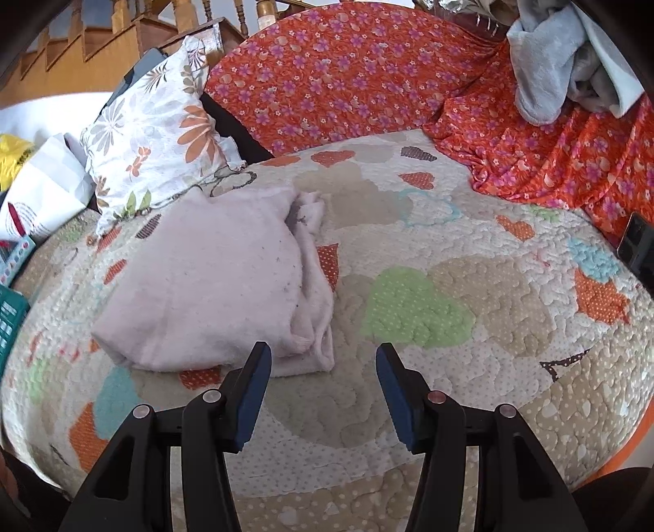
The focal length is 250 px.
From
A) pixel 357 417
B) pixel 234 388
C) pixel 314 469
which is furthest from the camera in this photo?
pixel 357 417

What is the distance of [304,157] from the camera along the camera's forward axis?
1.546 feet

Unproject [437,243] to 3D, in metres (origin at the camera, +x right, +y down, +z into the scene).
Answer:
(0.123, -0.040, 0.247)

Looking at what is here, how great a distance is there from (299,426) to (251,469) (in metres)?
0.043

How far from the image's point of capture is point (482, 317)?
170 millimetres

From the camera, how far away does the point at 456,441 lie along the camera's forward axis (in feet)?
0.168

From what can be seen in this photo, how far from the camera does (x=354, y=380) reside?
0.513ft

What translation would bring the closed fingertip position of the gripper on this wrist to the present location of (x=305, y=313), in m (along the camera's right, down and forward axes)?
(-0.013, -0.015, 0.030)

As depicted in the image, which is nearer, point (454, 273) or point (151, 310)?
point (151, 310)

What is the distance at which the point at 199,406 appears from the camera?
6.7 cm

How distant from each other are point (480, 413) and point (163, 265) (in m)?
0.257

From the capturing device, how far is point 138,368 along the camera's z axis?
0.172 metres

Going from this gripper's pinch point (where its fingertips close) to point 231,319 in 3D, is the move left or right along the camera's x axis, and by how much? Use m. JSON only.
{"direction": "left", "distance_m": 0.058}

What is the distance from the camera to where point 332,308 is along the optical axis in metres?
0.177

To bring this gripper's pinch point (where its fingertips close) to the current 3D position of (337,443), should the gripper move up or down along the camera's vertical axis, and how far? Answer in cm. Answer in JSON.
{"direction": "down", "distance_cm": 6.1}

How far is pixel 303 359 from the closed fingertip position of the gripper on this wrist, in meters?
0.032

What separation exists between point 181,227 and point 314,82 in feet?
1.522

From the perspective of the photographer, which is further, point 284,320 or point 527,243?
point 527,243

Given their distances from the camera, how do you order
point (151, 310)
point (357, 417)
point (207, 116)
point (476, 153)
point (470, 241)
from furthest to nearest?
1. point (207, 116)
2. point (476, 153)
3. point (470, 241)
4. point (151, 310)
5. point (357, 417)

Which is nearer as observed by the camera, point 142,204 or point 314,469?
point 314,469

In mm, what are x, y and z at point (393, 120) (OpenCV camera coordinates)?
(179, -405, 522)

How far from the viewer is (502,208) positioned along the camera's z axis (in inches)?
10.82

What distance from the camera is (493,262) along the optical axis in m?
0.211

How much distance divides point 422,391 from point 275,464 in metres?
0.106

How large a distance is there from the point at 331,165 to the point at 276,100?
0.840 ft

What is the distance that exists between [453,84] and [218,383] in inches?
28.41

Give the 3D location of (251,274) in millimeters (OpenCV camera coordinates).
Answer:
(-56, -4, 190)
